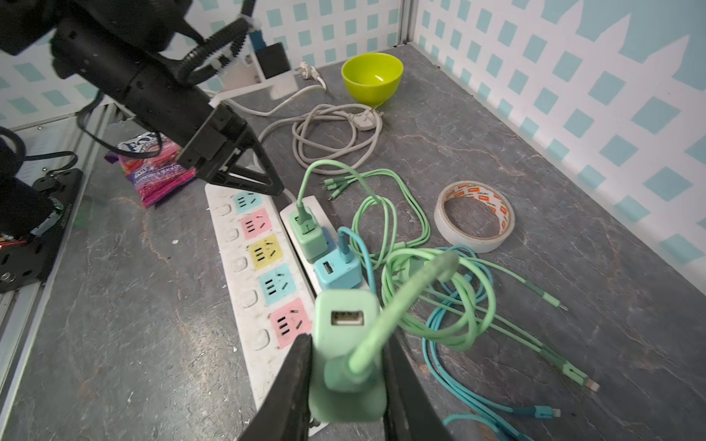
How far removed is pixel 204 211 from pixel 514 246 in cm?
42.9

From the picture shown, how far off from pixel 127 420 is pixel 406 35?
84.7 centimetres

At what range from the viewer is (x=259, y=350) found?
0.234m

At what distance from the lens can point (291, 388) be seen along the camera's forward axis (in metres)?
0.069

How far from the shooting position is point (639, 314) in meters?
0.257

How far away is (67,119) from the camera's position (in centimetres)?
52.6

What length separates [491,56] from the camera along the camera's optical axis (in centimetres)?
46.5

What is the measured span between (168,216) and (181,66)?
0.232 metres

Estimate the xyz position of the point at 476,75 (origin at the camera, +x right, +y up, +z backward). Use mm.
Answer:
(267, 267, -509)

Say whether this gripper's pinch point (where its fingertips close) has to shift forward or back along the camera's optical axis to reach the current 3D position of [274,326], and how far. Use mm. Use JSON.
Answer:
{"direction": "forward", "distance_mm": 150}

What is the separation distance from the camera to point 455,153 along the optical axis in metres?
0.401

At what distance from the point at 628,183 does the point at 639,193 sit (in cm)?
1.6

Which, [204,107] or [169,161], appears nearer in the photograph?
[204,107]

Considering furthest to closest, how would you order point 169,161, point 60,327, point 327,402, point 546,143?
point 546,143, point 169,161, point 60,327, point 327,402

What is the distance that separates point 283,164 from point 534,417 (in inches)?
16.43

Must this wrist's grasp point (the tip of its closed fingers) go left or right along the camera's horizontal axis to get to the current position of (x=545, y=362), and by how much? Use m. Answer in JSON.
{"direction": "right", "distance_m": 0.192}

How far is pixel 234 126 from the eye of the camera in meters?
0.241

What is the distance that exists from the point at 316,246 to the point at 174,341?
188 mm

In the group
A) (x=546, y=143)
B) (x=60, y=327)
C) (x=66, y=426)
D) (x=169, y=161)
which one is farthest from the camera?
(x=546, y=143)

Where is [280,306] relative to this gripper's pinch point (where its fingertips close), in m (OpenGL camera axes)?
(-0.070, -0.039, -0.160)

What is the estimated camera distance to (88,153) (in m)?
0.464

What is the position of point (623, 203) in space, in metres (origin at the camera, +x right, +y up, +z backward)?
(0.385, 0.013, -0.342)

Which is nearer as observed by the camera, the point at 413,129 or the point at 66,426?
the point at 66,426

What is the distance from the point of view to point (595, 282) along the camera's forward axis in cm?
27.7

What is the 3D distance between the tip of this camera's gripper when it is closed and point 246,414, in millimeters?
209

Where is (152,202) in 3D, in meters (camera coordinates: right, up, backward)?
(-0.291, 0.015, -0.368)

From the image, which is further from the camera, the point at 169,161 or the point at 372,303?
the point at 169,161
